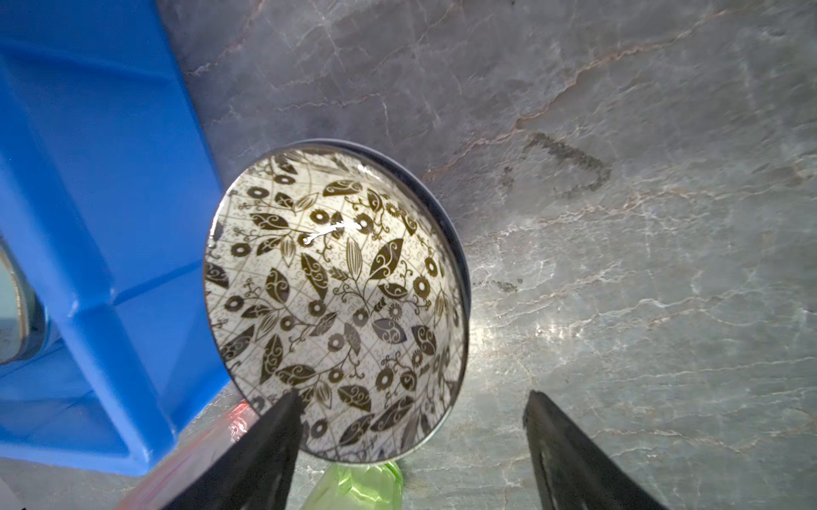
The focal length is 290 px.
**Question:** Which way, right or left, should the blue bin located at (112,190) be pushed, as seen from the camera, to bring it to the middle of the picture?
**Answer:** right

**Question:** If you stood in front of the camera looking at it, would the blue bin located at (112,190) be on your right?
**Answer:** yes

